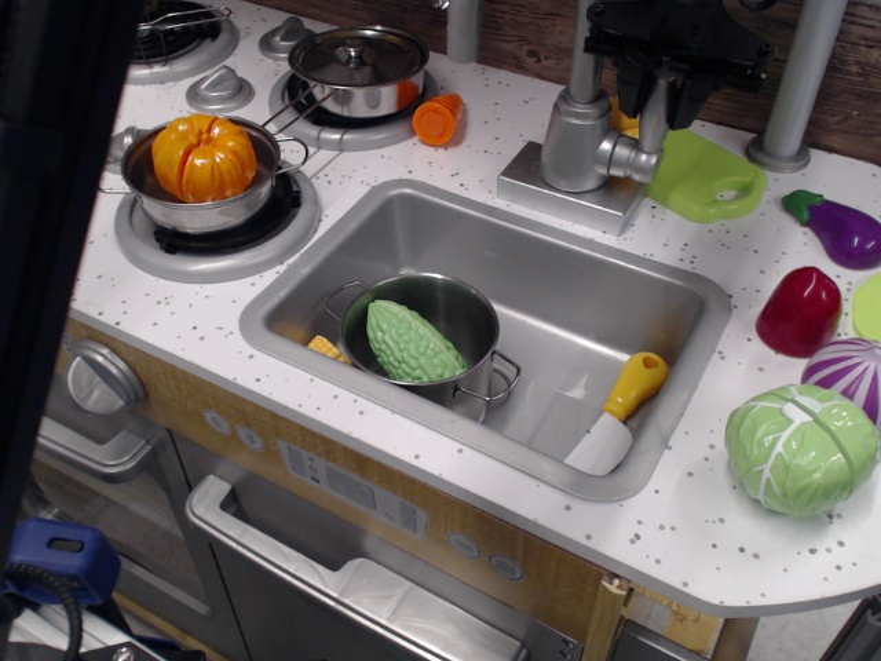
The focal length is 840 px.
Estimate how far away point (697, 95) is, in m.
0.473
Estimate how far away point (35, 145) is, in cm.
15.2
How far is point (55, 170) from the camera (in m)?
0.158
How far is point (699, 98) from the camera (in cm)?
47.4
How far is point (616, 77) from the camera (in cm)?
48.6
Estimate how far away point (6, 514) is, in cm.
18.6
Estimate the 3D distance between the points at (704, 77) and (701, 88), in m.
0.007
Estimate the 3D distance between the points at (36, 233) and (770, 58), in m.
0.400
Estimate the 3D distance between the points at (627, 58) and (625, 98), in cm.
3.2
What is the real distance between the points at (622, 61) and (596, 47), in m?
0.021
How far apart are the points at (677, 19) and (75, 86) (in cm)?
36.0
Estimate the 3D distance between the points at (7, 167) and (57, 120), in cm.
1.2
